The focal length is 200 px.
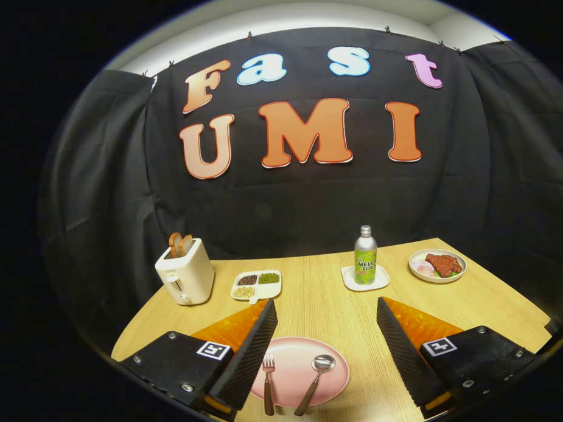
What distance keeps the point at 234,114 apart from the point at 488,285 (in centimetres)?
114.5

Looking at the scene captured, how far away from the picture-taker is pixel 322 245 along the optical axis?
31.48 inches

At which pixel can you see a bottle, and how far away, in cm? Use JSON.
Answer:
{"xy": [366, 256], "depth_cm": 44.3}

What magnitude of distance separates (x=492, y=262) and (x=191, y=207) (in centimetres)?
155.3

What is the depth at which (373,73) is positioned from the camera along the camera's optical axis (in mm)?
591

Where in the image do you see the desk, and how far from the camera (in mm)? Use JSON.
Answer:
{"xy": [327, 297], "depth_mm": 457}

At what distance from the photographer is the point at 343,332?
32.5 centimetres

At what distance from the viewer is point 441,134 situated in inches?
23.21

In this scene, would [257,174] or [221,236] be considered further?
[221,236]

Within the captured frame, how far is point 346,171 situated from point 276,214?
0.340 metres

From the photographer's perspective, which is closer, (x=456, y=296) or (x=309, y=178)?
(x=456, y=296)

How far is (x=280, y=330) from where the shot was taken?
1.198 feet

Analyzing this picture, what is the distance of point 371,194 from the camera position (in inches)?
28.27

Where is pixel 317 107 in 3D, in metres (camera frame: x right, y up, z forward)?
(0.116, 0.468, 0.680)

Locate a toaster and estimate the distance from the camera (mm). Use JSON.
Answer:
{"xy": [184, 273], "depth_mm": 448}

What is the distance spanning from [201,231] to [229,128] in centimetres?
54.4

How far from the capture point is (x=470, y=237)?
2.106 feet

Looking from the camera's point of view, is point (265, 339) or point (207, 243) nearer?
point (265, 339)

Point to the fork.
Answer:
(267, 383)

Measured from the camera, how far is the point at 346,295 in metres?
0.449

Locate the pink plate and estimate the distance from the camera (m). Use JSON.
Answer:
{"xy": [297, 368], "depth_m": 0.246}

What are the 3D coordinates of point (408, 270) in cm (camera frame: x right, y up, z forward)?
(37.1, -20.7, 48.0)
